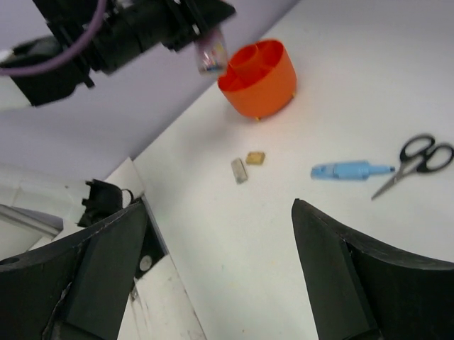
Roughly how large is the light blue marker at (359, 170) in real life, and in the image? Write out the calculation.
Physical size ~ 11.4 cm
Edges: (311, 170), (394, 170)
Size in the image = 394 - 311 = 83 px
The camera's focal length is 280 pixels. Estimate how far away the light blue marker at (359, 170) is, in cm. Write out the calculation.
Depth = focal length * physical size / size in the image = 280 * 11.4 / 83 = 38.5 cm
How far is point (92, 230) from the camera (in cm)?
10.3
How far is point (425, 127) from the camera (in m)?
0.390
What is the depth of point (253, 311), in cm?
38.0
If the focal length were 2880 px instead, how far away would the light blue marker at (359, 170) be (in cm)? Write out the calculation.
Depth = focal length * physical size / size in the image = 2880 * 11.4 / 83 = 395.6 cm
